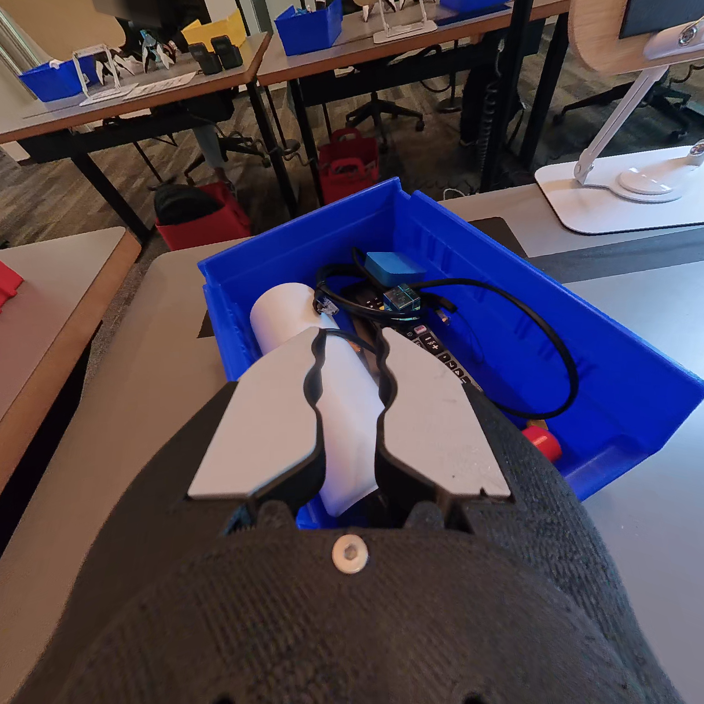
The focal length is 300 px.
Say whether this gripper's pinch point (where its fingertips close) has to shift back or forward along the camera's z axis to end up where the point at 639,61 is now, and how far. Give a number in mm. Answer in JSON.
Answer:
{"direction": "forward", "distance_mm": 104}

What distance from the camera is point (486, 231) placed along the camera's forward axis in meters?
0.385

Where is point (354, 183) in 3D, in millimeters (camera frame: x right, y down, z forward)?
(14, -855, 1496)

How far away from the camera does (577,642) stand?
0.135ft

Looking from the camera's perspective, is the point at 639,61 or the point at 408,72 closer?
the point at 639,61

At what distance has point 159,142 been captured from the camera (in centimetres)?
308.2

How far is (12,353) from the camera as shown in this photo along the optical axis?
313mm

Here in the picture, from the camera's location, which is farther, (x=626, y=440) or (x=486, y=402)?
(x=626, y=440)

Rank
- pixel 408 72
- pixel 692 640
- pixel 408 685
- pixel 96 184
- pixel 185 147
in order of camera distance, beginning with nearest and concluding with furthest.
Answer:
1. pixel 408 685
2. pixel 692 640
3. pixel 408 72
4. pixel 96 184
5. pixel 185 147

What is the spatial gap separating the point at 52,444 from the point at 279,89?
4.410m

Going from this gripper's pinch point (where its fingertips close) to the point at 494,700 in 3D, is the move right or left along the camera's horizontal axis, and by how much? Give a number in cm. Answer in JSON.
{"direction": "right", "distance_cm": 1.8}

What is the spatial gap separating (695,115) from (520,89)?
3.802 ft

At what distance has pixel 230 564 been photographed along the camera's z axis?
48 mm

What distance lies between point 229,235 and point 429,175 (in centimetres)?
127.2

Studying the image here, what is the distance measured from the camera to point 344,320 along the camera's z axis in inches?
13.13

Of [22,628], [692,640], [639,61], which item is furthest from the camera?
[639,61]

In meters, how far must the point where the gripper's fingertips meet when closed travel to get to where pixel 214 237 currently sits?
1.732

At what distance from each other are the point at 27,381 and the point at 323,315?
0.980ft

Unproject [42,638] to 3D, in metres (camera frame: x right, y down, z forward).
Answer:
(-0.222, 0.206, 0.212)

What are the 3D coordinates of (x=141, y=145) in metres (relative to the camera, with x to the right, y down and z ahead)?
(-2.196, -2.154, 3.085)

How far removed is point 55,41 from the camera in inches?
45.93

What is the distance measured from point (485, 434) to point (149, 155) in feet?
13.122

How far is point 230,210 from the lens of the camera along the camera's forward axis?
5.031 ft

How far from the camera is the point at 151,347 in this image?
0.363 metres

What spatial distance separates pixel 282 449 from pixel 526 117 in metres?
2.869

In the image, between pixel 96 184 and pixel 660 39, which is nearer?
pixel 660 39

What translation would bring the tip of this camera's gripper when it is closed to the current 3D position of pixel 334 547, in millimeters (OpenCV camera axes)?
(-3, 43, -93)
